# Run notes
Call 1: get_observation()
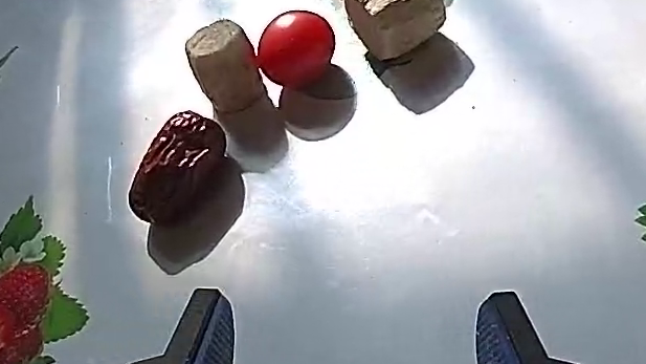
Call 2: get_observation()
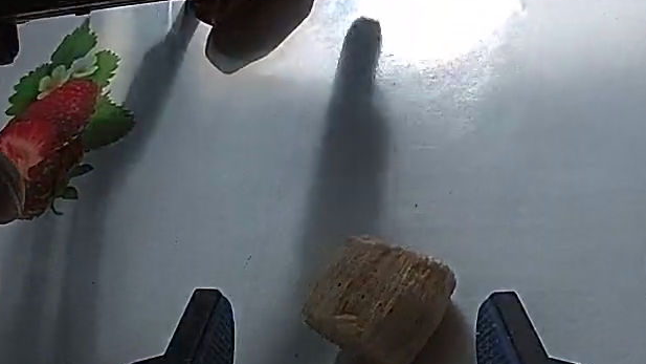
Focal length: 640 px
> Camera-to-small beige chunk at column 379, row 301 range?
roughly 11.8 cm
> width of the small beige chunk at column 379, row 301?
roughly 2.4 cm
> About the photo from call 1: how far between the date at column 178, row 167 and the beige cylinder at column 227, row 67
roughly 4.7 cm
